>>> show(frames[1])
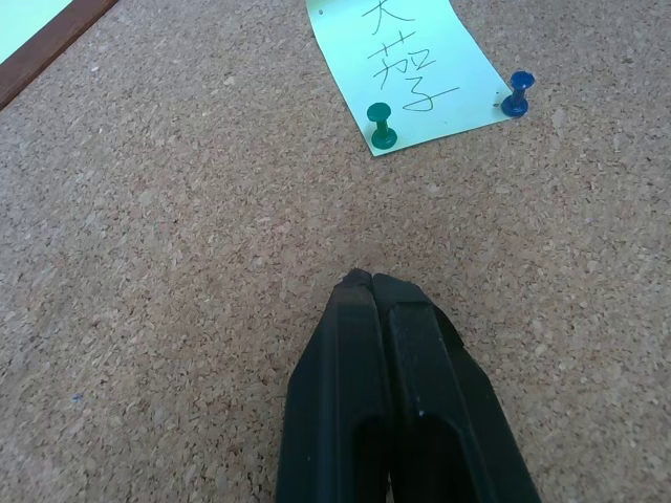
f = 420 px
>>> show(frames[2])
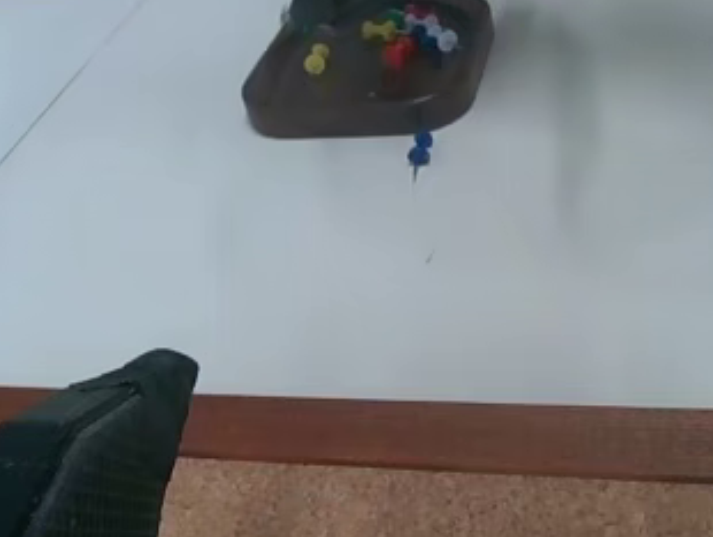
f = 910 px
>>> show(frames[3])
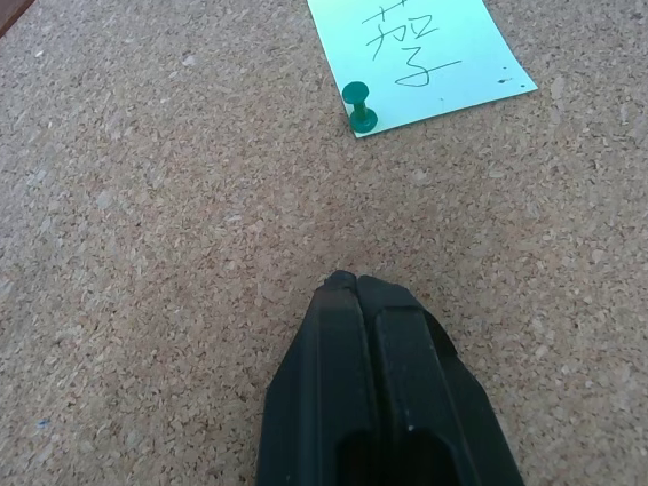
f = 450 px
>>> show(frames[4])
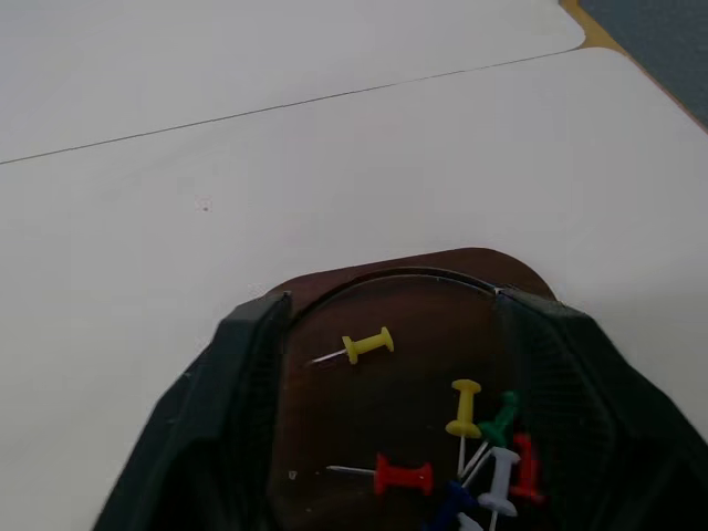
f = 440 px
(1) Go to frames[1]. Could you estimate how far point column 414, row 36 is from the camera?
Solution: 15cm
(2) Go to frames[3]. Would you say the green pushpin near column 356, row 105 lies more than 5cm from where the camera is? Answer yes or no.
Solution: Yes
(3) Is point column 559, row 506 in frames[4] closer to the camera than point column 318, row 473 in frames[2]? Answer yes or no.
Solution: Yes
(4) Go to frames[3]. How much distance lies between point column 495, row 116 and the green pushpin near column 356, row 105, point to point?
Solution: 4cm
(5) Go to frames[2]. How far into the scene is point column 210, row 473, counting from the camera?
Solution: 23cm
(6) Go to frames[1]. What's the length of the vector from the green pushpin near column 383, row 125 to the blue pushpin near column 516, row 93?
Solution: 4cm
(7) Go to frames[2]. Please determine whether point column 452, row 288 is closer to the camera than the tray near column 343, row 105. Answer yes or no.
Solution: Yes
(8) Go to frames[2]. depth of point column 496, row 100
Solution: 36cm
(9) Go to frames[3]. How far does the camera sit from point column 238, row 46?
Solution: 15cm
